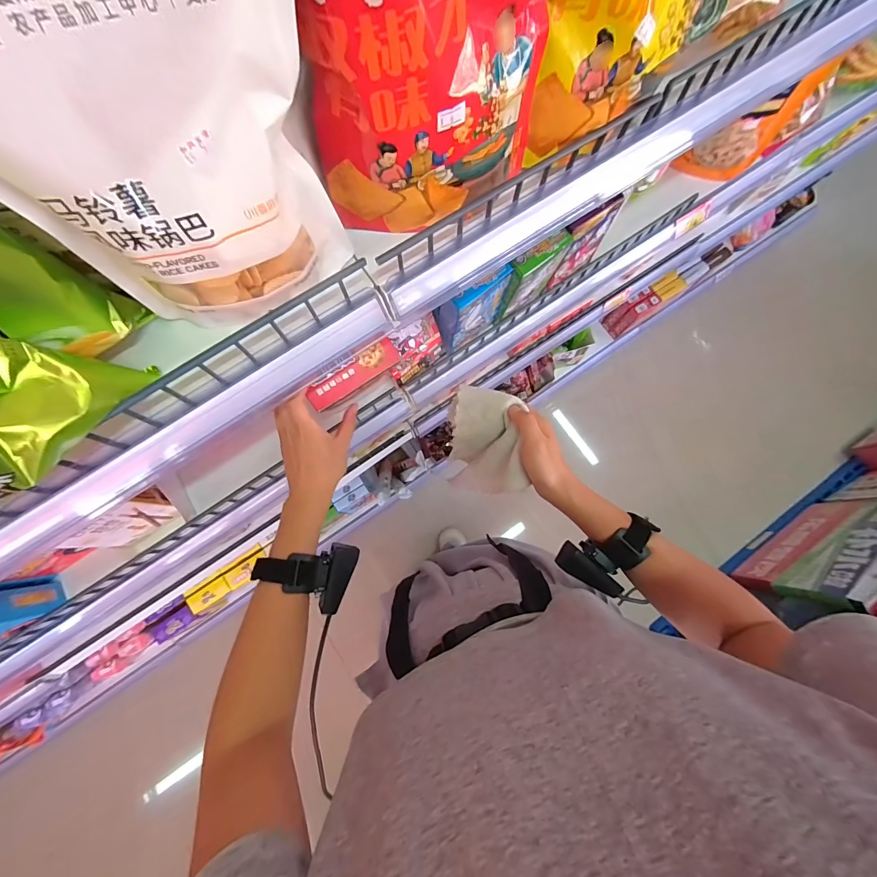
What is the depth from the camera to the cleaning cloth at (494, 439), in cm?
44.9
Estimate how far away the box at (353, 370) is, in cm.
40.1
